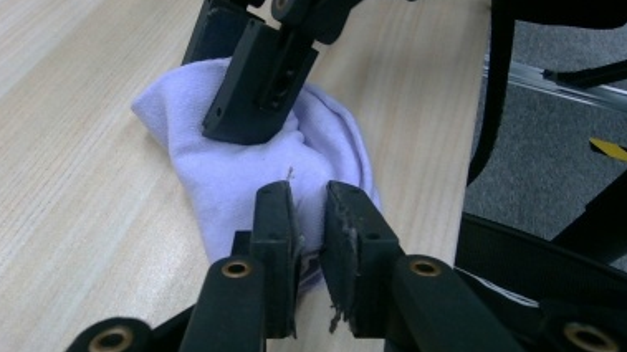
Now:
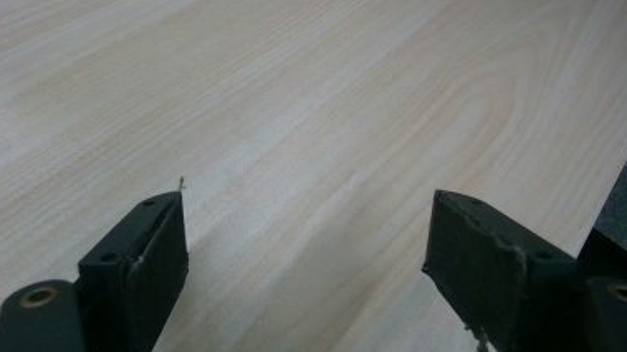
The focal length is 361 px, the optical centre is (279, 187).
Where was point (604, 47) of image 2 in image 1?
[393, 125]
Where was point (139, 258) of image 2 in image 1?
on the gripper
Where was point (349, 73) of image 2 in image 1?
[34, 348]
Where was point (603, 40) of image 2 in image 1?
[390, 116]
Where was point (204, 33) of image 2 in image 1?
out of view
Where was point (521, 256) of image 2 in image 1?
on the gripper
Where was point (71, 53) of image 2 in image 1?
out of view
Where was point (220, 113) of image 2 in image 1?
out of view
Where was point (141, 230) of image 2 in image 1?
on the gripper
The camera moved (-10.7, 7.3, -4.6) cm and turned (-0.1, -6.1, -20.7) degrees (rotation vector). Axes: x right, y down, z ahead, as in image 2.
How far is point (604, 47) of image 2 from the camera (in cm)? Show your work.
Match in image 1: (393, 125)
Lens distortion: small
Corrected for the turn = (393, 125) rotated by (0.1, 6.1, 20.7) degrees = (452, 175)
Shift in x = 452 - 604 = -152 px
Pixels from centre = 452 - 279 = 173 px
Depth = (focal length * move right - pixels from centre * move ahead) / shift = (361 * (-10.7) - 173 * (-4.6)) / (-152) = (-3862.7 - (-795.8)) / (-152) = -3066.9 / (-152) = 20.2 cm
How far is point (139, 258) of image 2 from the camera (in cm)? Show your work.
Match in image 1: it moves with the camera, so can't triangulate
Depth by eye: about 6.8 cm
